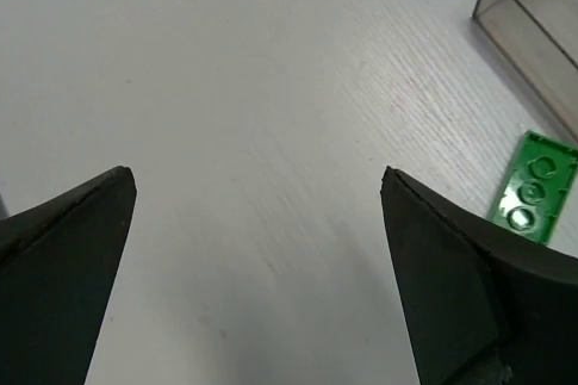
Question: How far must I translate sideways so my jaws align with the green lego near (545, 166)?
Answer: 159 millimetres right or so.

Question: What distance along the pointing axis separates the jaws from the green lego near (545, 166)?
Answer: 70 millimetres along the approach axis.

